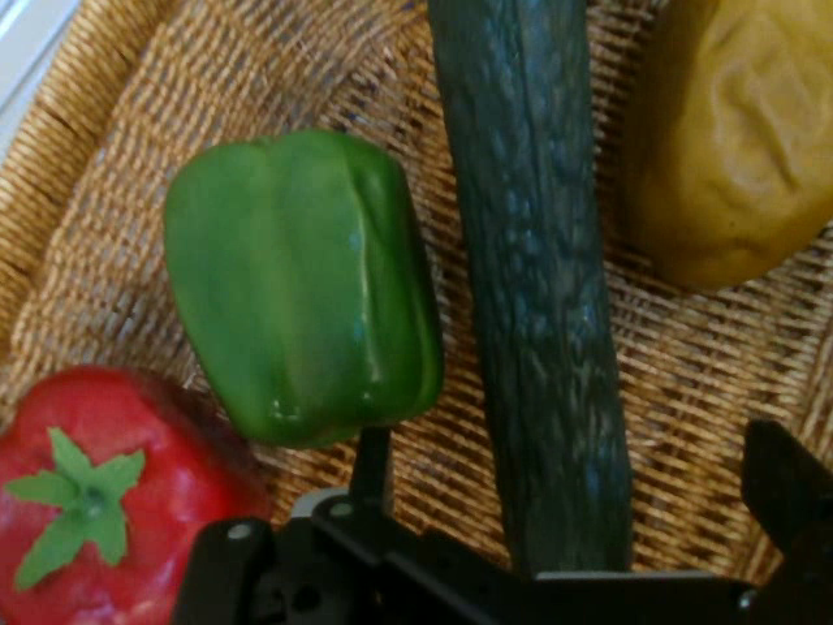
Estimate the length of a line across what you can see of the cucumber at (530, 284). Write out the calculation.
Physical span ≈ 3.3 cm
Edge pixels: (472, 291), (605, 277)
Span in the image = √((605 - 472)² + (291 - 277)²) = 134 px
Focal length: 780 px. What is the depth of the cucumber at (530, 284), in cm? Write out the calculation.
Depth = focal length · physical span / span in the image = 780 · 3.3 / 134 = 19.2 cm
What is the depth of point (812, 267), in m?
0.233
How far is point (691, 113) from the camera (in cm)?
19.6
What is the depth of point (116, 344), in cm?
24.9
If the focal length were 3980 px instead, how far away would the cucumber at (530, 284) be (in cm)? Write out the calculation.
Depth = focal length · physical span / span in the image = 3980 · 3.3 / 134 = 98.0 cm
